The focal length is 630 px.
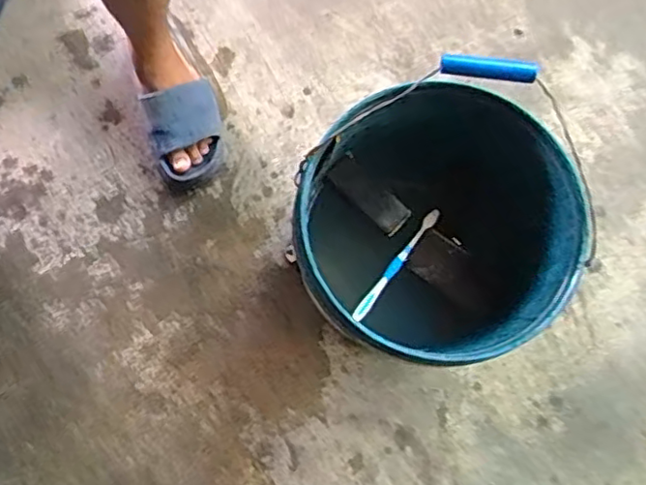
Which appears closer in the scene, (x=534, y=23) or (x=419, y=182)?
(x=419, y=182)

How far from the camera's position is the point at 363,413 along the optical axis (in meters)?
0.98

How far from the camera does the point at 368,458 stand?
0.97 m

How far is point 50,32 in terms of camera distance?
1055 millimetres

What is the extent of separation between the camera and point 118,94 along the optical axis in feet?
3.41

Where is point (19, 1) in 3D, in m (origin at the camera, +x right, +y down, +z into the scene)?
(-0.547, -0.436, 1.054)

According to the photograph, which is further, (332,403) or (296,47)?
(296,47)

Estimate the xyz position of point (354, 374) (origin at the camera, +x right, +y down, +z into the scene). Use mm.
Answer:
(44, 199, 988)

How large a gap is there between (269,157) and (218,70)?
0.590 feet

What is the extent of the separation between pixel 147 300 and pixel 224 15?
0.52 meters

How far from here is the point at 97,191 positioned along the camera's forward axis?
998 millimetres

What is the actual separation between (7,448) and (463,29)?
102.3 cm

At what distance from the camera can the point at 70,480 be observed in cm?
91.3

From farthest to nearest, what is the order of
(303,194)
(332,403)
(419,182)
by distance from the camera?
(332,403), (419,182), (303,194)

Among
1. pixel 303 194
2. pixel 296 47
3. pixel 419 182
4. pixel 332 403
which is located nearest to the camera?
pixel 303 194

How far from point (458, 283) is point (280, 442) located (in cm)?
35.8

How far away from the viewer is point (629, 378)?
105.1 cm

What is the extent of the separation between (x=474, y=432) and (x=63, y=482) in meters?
0.62

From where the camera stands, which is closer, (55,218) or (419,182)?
(419,182)

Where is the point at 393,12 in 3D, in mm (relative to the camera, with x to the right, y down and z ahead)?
(121, -408, 1122)

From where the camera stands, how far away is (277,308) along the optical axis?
990 millimetres

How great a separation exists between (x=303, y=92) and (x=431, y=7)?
288 millimetres

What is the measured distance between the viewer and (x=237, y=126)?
1046mm
